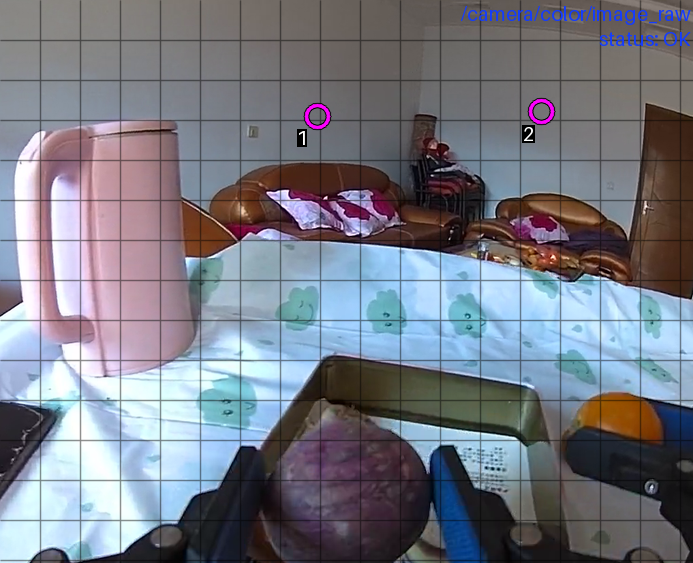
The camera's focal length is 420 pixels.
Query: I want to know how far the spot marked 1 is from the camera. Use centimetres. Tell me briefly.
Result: 338.3 centimetres.
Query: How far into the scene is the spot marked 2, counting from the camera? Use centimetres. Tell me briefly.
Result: Maybe 392.0 centimetres.
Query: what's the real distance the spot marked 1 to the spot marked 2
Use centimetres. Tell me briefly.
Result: It comes to 242.7 centimetres.
